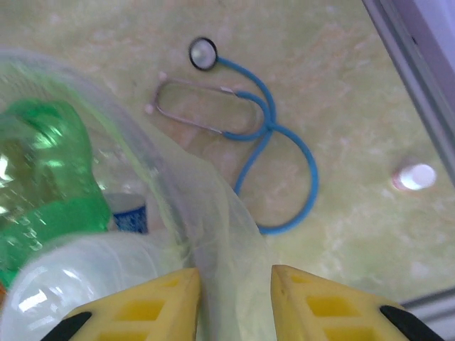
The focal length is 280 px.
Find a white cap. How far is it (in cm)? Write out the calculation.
Location: (417, 177)
Endpoints: (415, 164), (421, 189)
Size in the image = sqrt((421 - 415)^2 + (189 - 164)^2) = 26 px
Physical size: about 2.8 cm
Depth = focal length * physical size / size in the image = 280 * 2.8 / 26 = 30.2 cm
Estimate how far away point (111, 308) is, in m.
0.065
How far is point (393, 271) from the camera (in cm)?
33.7
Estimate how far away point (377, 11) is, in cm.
38.9
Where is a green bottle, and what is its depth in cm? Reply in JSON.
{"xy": [51, 195], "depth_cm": 12.5}
